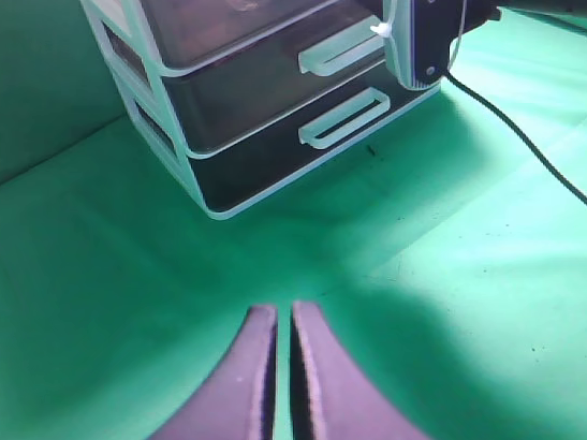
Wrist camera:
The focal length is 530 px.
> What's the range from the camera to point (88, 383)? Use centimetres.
About 46.4 cm.
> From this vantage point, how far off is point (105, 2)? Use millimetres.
About 471 mm.
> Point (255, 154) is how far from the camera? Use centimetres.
About 53.6 cm.
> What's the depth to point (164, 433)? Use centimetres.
About 7.1 cm.
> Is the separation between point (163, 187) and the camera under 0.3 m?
Nope.
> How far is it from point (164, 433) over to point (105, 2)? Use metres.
About 0.484 m.
